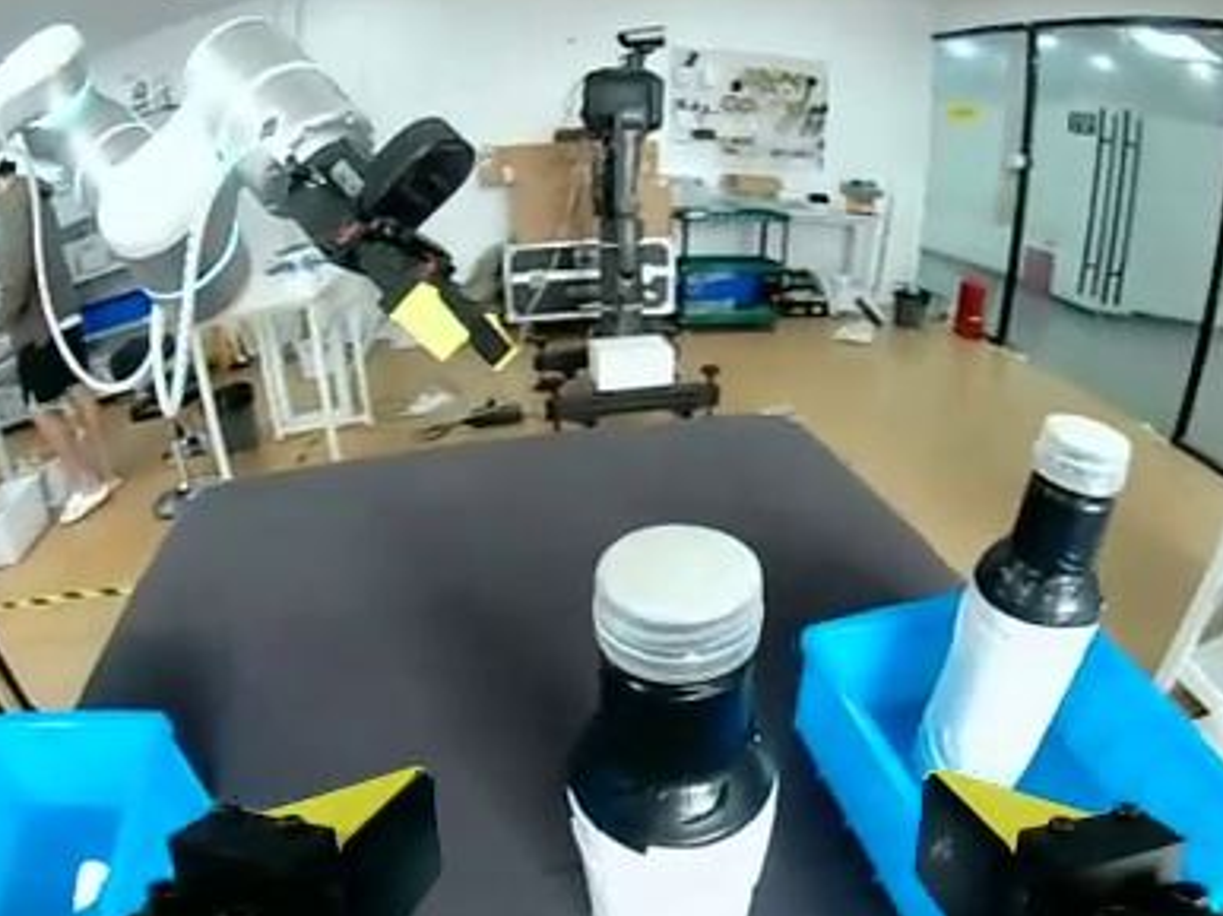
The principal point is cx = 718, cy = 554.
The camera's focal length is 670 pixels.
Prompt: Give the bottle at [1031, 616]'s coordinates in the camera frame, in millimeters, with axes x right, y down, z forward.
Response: (132, 28, 250)

